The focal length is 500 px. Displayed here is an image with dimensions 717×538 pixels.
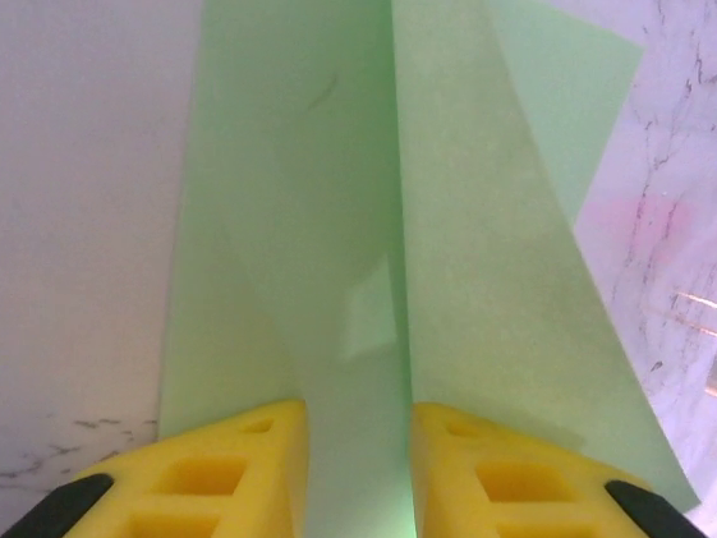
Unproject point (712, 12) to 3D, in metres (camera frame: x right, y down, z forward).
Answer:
(0.104, -0.076, 0.147)

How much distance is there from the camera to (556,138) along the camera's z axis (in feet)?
0.378

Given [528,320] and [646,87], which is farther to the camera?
[646,87]

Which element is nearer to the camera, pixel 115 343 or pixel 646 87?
pixel 115 343

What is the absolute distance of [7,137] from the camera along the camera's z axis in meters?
0.050

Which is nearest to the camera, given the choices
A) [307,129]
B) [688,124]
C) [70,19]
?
[70,19]

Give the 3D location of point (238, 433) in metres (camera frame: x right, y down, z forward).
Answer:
(-0.018, 0.025, 0.075)

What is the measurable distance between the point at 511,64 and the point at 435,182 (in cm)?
3.2

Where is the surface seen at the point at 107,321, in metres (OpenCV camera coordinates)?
(-0.032, 0.007, 0.064)

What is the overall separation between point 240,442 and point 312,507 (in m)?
0.045

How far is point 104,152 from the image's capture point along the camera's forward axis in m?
0.057

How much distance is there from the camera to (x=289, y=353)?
86 millimetres

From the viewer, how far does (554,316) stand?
7.6cm

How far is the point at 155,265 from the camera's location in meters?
0.065

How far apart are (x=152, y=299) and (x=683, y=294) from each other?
253 millimetres

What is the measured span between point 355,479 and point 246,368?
0.049m

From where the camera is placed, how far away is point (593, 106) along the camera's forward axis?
12.2cm

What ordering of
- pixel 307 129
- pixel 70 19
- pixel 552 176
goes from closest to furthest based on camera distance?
1. pixel 70 19
2. pixel 307 129
3. pixel 552 176

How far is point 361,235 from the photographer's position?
0.282 feet

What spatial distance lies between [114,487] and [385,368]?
58 mm

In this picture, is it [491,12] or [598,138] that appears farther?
[598,138]

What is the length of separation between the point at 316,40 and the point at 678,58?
12.7 cm

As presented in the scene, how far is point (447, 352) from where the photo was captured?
0.289 ft
